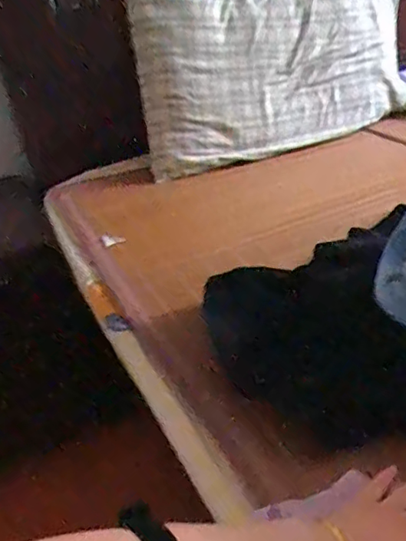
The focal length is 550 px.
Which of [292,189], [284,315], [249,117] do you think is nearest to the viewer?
[284,315]

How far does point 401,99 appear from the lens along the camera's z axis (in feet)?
4.47

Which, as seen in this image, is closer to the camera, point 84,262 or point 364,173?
point 84,262

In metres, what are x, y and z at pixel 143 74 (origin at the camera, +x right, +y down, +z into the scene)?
(-0.116, -0.385, 1.118)

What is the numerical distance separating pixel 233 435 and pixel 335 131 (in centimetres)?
87.4

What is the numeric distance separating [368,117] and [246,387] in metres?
0.91

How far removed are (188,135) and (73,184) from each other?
268 millimetres

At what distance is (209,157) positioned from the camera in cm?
117.7

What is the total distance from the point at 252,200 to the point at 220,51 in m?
0.35

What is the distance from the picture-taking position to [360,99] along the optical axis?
1309mm

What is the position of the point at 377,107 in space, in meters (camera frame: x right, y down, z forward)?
(0.421, -0.393, 1.337)

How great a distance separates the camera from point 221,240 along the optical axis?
102.3 cm

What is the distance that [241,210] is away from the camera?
3.476ft

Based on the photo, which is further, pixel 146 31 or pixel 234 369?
pixel 146 31

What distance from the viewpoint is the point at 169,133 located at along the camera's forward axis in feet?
3.85

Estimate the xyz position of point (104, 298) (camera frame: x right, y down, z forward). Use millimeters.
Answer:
(-149, 44, 847)

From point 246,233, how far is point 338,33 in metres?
0.57

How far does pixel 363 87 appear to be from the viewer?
51.55 inches

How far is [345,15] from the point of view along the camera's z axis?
1276 millimetres

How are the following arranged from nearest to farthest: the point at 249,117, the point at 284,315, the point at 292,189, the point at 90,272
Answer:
1. the point at 284,315
2. the point at 90,272
3. the point at 292,189
4. the point at 249,117

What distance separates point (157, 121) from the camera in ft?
3.76

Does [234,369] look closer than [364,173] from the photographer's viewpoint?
Yes

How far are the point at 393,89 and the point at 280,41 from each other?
0.32 meters
